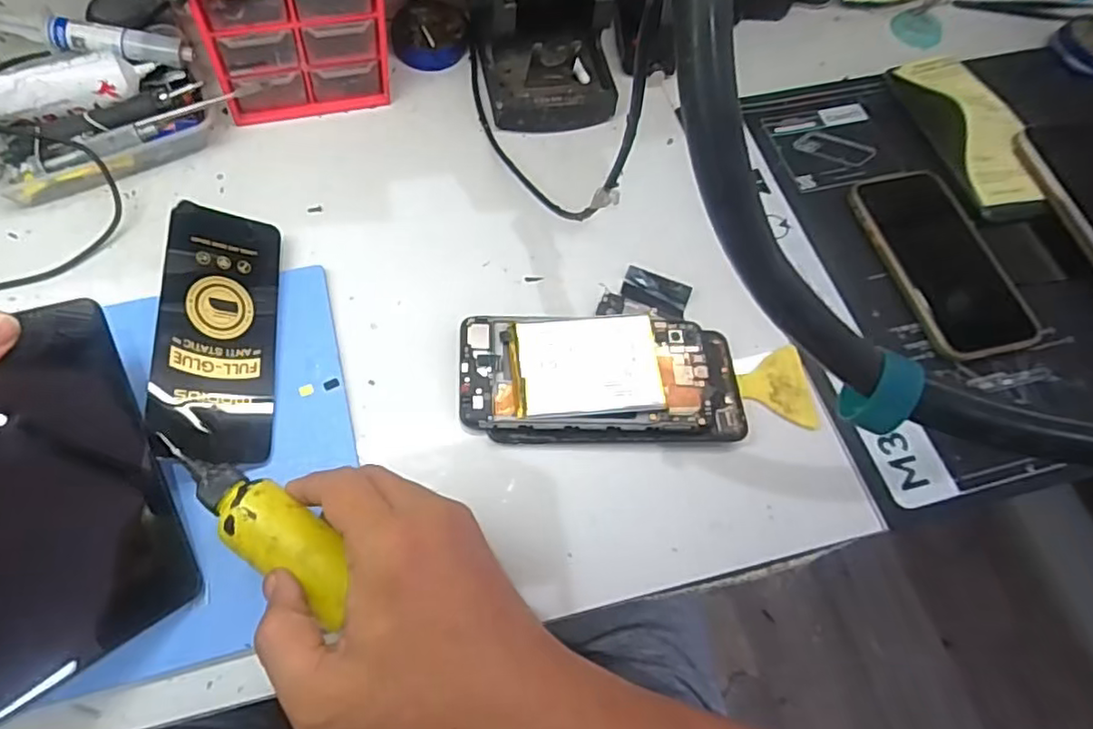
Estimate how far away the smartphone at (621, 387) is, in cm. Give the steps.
Edge pixels: (458, 381), (737, 379)
Real size across the line of sight ≈ 17.7 cm
Apparent size = √((737 - 458)² + (381 - 379)²) = 279 px
Focal length ≈ 630 px
Depth = focal length × real size / apparent size = 630 × 17.7 / 279 = 40.0 cm
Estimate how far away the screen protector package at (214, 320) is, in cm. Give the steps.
Edge pixels: (235, 214), (204, 463)
Real size across the line of sight ≈ 15.2 cm
Apparent size = √((235 - 204)² + (463 - 214)²) = 251 px
Depth = focal length × real size / apparent size = 630 × 15.2 / 251 = 38.2 cm
